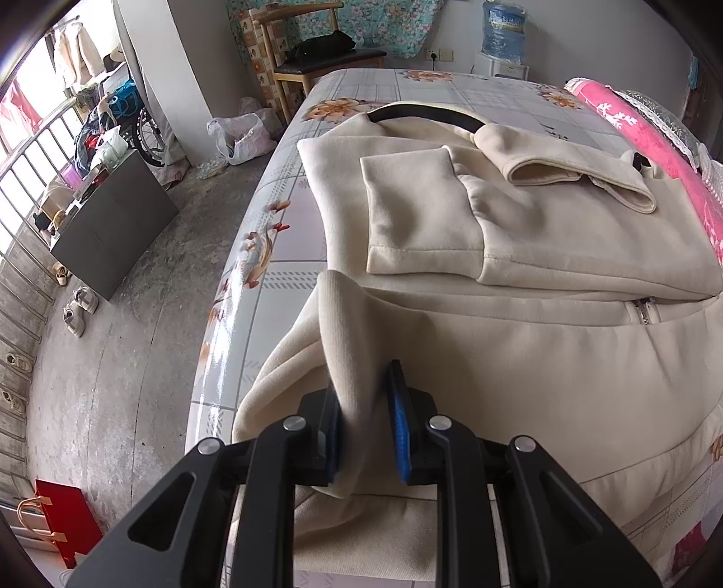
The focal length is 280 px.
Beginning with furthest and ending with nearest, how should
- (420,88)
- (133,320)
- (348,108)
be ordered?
(133,320), (420,88), (348,108)

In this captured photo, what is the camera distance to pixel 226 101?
1029mm

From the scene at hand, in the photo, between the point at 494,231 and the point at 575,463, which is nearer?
the point at 575,463

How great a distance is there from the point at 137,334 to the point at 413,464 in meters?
1.06

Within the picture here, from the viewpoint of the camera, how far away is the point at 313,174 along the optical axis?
193mm

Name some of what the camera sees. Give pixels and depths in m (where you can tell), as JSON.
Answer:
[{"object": "red bag", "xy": [63, 519]}, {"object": "chair", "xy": [326, 64]}, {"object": "bed", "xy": [280, 235], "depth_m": 0.186}, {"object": "grey cabinet", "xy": [113, 225]}, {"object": "large cream jacket", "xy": [519, 362], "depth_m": 0.114}]

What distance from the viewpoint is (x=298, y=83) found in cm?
112.0

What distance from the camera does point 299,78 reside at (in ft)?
2.47

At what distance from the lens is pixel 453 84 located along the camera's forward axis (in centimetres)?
34.1

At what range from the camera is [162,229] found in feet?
3.21

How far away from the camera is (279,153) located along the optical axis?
0.846 ft

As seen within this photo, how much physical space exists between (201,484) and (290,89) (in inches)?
60.60

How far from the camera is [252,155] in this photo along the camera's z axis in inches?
43.10

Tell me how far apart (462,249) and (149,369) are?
935 millimetres

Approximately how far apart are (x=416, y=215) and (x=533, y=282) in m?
0.08

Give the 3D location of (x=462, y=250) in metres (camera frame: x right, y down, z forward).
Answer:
(0.053, -0.028, 0.137)

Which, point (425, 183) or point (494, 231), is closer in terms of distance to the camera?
point (494, 231)

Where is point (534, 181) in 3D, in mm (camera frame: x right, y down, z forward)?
(140, -100, 177)
